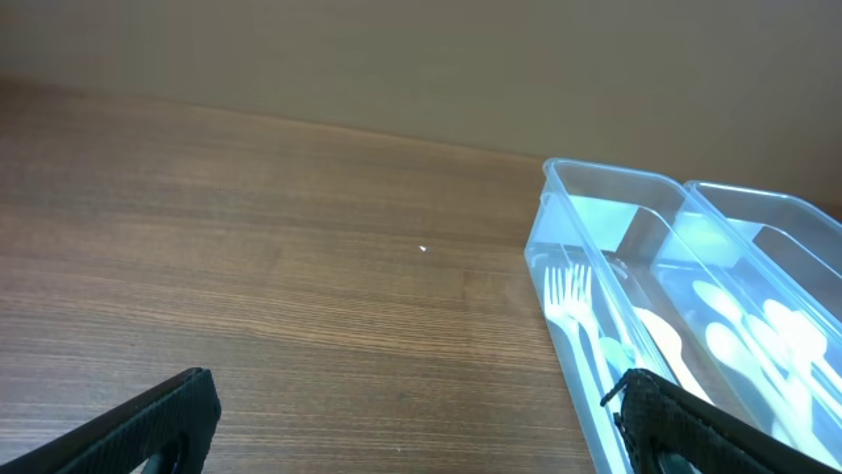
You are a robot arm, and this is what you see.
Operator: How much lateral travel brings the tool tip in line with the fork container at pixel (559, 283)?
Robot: 109 mm right
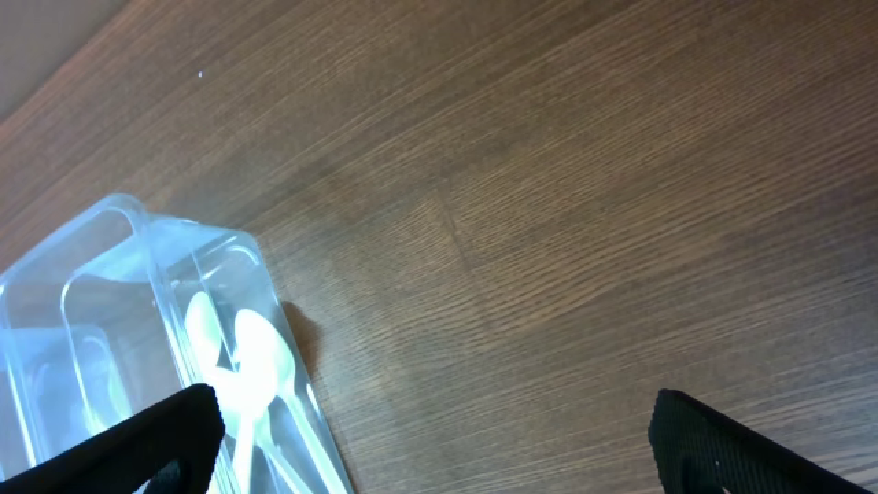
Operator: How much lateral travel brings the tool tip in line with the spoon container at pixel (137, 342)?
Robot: 243 mm left
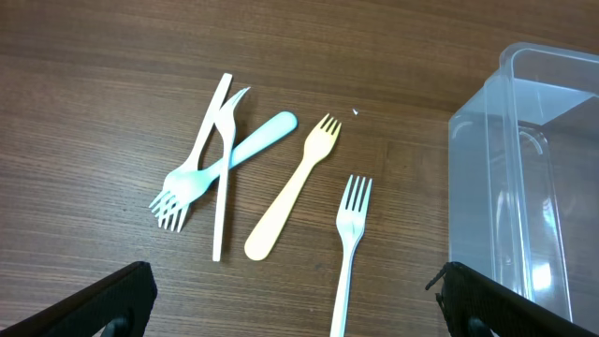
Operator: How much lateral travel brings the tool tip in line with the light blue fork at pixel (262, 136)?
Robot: 36 mm left
